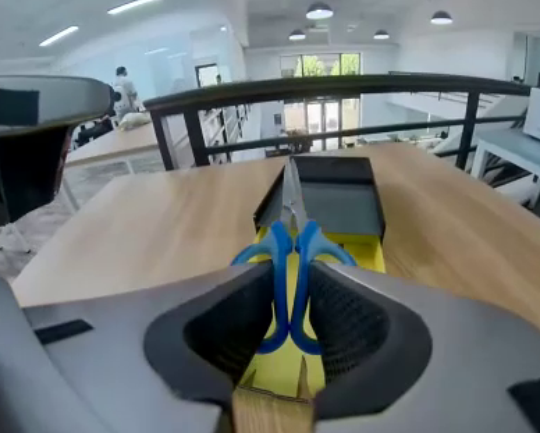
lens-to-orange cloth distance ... not found
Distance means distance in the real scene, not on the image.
dist the spot at <128, 269> to the spot at <199, 240> ... 14.4 cm
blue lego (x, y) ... not in this picture
